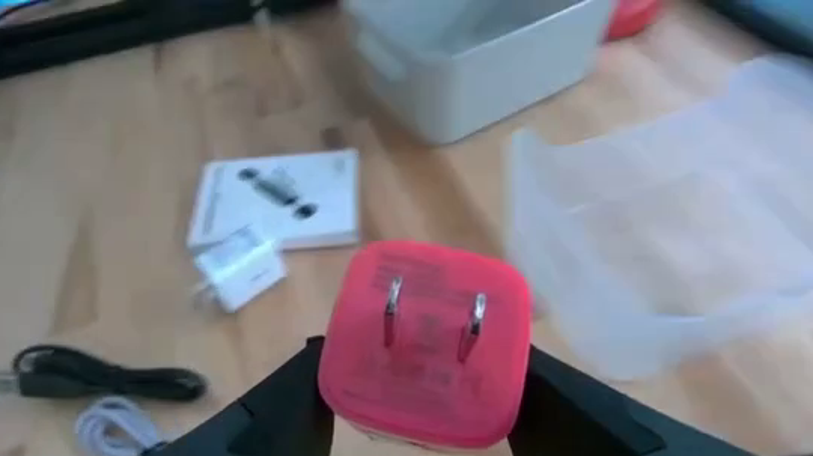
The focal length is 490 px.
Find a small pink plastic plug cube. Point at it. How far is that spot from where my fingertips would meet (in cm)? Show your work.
Where the fingertips would meet: pixel (423, 356), depth ≈ 10.9 cm
Small pink plastic plug cube: pixel (426, 345), depth ≈ 8.0 cm
Forward = object depth − fingertip depth = 8.0 − 10.9 = -2.9 cm
Right of the fingertips ≈ -0.2 cm
Down from the fingertips ≈ -0.7 cm
Straight-line distance = √(forward² + right² + down²) = √((-2.9)² + (-0.2)² + (-0.7)²) = 3.0 cm
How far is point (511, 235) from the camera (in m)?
0.328
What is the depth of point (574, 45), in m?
0.380
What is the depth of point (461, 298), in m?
0.083
